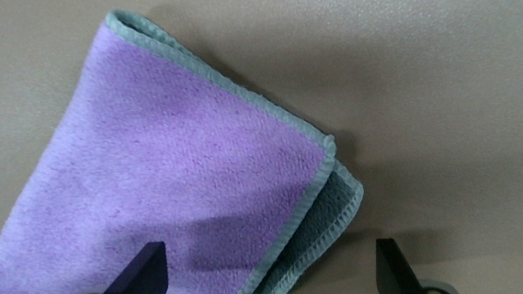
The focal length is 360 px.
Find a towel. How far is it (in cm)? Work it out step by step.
Pixel: (185, 168)
Opposite edges: (44, 150), (303, 275)
Size in the image = sqrt((303 - 44)^2 + (275 - 150)^2) = 288 px
Real size: about 12.7 cm
Depth = focal length * real size / size in the image = 360 * 12.7 / 288 = 15.9 cm
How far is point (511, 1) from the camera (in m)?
0.132
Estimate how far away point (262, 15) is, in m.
0.142
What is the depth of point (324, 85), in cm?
14.7
